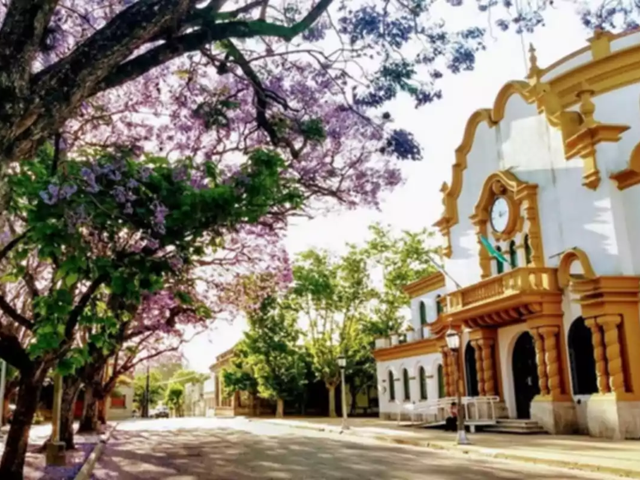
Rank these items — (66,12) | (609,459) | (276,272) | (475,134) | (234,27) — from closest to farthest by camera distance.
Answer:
(234,27)
(66,12)
(609,459)
(276,272)
(475,134)

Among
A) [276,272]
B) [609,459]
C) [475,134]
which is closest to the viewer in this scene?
[609,459]

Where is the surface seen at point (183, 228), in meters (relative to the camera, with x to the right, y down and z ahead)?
(-1.64, -0.14, 7.98)

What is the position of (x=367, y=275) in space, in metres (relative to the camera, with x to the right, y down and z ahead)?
(2.99, 2.23, 41.92)

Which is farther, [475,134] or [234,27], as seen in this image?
[475,134]

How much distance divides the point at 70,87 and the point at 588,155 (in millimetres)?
17934

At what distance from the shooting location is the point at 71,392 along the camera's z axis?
60.0 feet

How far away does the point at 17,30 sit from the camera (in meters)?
4.90

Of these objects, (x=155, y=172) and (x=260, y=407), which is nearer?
(x=155, y=172)

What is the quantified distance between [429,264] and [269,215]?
1124 inches

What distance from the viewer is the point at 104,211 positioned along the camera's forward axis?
723 cm

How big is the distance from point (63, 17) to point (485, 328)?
18.6m

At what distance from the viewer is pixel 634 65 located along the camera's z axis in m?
20.8

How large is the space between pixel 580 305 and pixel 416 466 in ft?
28.7

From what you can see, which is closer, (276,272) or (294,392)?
(276,272)

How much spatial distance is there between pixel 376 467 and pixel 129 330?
1008 centimetres

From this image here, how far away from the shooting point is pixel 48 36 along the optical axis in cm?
639

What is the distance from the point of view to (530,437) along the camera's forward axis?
19000mm

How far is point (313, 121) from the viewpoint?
9.48 metres

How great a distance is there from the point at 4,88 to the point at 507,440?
1685 centimetres

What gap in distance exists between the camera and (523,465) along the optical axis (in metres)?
13.2

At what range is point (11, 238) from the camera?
1164 cm

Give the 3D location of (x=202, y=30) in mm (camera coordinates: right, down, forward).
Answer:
(-1086, -1937, 6168)
